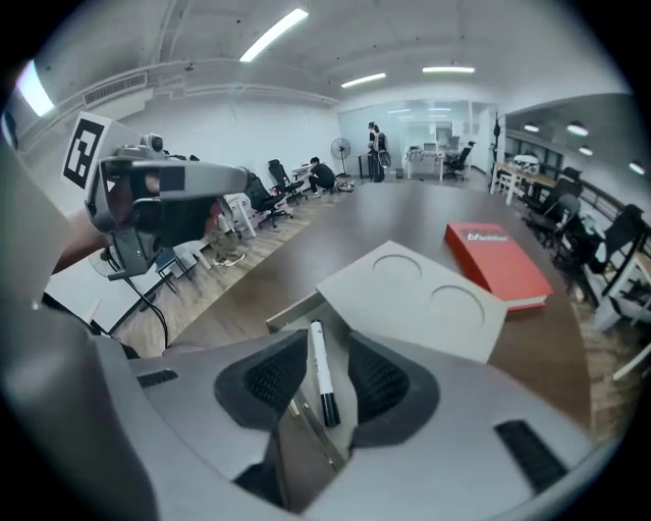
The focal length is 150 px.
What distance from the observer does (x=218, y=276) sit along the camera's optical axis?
192.3 centimetres

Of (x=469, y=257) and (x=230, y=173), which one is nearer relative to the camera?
(x=230, y=173)

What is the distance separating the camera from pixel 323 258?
377mm

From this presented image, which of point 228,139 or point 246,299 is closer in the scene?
point 246,299

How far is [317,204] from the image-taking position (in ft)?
10.504

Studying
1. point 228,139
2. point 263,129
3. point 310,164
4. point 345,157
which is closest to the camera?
point 228,139

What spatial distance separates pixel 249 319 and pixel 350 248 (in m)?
0.282

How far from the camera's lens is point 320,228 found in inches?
19.67

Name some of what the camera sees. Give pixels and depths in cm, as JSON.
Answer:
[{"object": "white marker", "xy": [321, 369], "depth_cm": 16.9}, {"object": "shallow grey box", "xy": [289, 313], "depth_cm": 23.2}]

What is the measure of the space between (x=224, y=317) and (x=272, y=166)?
3.998 metres

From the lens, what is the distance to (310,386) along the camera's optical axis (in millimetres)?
168

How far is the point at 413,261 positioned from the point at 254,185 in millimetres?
3303

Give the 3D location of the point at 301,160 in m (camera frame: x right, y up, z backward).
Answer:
(-0.708, 2.857, -3.934)

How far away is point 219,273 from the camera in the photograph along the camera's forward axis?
1.973 metres

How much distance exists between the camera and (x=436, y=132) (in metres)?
2.987

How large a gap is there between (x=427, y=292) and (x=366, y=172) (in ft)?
18.098

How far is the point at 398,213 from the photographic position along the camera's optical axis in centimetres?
49.2

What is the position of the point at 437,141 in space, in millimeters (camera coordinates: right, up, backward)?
(3202, 3432, -3143)
